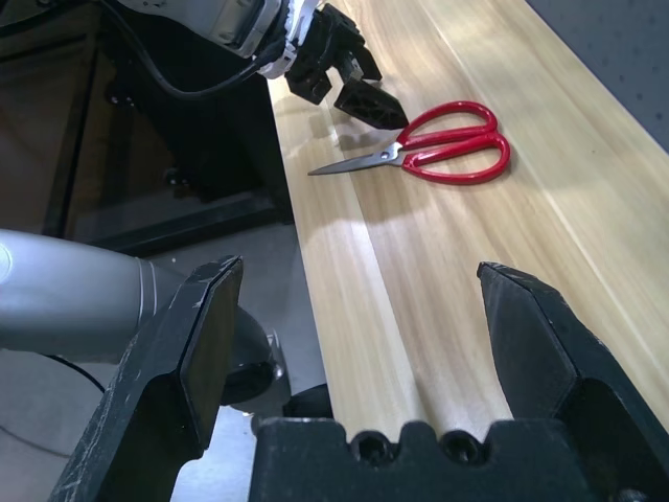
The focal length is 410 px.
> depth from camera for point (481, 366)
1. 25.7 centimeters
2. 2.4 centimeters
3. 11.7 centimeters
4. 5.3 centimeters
1
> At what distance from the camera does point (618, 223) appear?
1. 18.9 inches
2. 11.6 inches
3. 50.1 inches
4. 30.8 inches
2
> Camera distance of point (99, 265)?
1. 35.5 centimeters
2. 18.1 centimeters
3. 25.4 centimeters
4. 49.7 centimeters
1
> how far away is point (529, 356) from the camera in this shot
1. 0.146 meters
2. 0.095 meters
2
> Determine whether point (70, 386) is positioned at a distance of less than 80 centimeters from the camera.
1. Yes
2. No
2
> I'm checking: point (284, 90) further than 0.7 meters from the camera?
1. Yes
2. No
2
